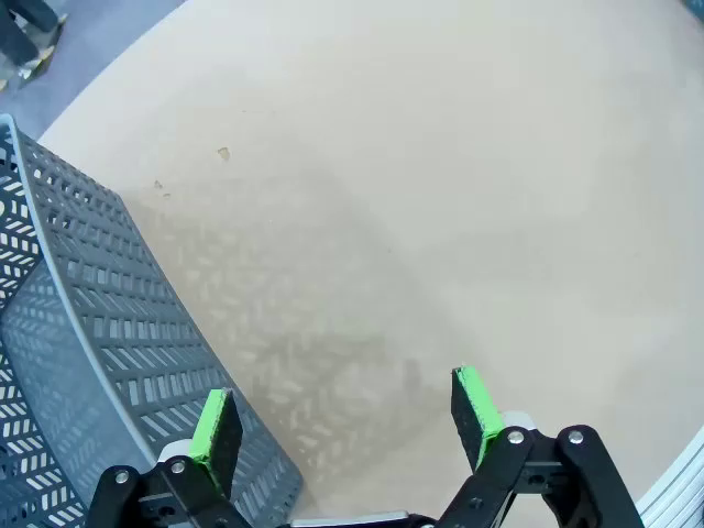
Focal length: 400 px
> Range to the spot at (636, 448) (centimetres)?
Approximately 21.4 centimetres.
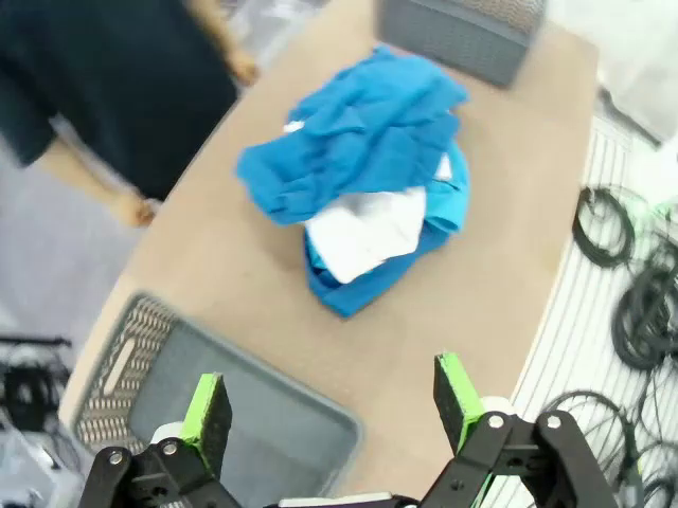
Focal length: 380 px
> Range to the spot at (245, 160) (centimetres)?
Approximately 44.7 centimetres.
